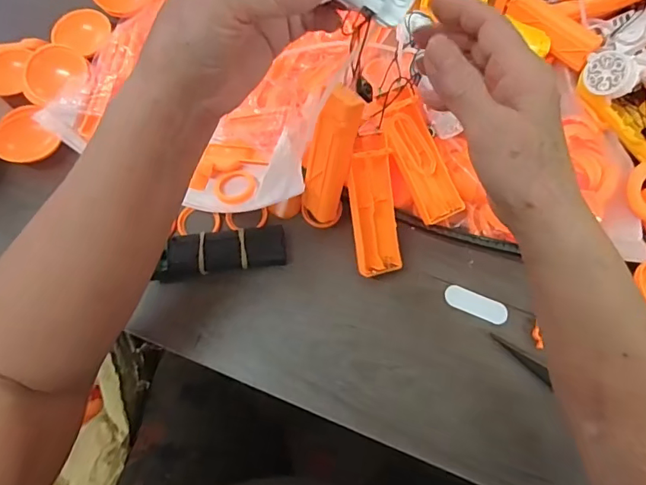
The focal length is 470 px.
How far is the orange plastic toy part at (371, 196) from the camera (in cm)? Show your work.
Endpoints: (362, 135), (379, 275)
Actual size ~ 11.2 cm
Apparent size = sqrt((379 - 362)**2 + (275 - 135)**2) = 141 px
Distance = focal length * actual size / apparent size = 470 * 11.2 / 141 = 37.3 cm
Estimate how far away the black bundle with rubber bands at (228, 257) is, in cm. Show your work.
Endpoints: (156, 266), (286, 247)
Actual size ~ 10.7 cm
Apparent size = sqrt((286 - 156)**2 + (266 - 247)**2) = 131 px
Distance = focal length * actual size / apparent size = 470 * 10.7 / 131 = 38.4 cm
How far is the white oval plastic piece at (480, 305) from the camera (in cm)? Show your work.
Endpoints: (444, 292), (508, 318)
Actual size ~ 5.6 cm
Apparent size = sqrt((508 - 444)**2 + (318 - 292)**2) = 69 px
Distance = focal length * actual size / apparent size = 470 * 5.6 / 69 = 38.1 cm
